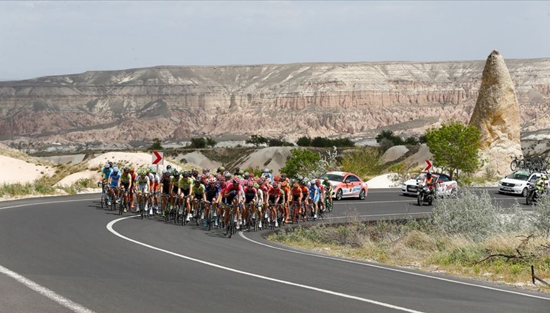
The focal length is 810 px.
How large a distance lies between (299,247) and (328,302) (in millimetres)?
10727

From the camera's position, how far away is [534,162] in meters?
58.6

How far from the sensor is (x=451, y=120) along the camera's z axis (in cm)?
6288

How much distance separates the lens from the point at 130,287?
40.3ft

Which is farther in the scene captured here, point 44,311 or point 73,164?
point 73,164

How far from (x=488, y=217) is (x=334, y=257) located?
8736 millimetres

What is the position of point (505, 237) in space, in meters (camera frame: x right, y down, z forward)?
(5.92, 2.09, 20.88)

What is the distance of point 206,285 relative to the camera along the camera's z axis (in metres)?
12.8

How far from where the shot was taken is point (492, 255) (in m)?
16.8

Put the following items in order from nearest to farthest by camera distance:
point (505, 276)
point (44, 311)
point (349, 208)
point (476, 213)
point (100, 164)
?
1. point (44, 311)
2. point (505, 276)
3. point (476, 213)
4. point (349, 208)
5. point (100, 164)

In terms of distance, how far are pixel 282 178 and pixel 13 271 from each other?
50.7 ft

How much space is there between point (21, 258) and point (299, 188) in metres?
15.0

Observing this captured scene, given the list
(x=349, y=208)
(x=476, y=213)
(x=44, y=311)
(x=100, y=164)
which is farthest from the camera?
(x=100, y=164)

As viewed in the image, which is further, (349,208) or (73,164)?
(73,164)

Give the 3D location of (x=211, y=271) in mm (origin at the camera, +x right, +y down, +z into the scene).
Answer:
(-1137, 2056, 14570)

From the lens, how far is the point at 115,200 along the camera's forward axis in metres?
30.5

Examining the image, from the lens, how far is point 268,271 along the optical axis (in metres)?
14.8

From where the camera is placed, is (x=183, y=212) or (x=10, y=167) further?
(x=10, y=167)

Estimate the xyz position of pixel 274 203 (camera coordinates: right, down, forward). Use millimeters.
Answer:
(-8, 1585, 27453)

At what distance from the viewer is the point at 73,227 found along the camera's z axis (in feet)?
74.9

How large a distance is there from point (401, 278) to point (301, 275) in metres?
1.84

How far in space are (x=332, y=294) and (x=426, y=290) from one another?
1.81 metres

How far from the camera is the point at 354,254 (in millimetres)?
19891
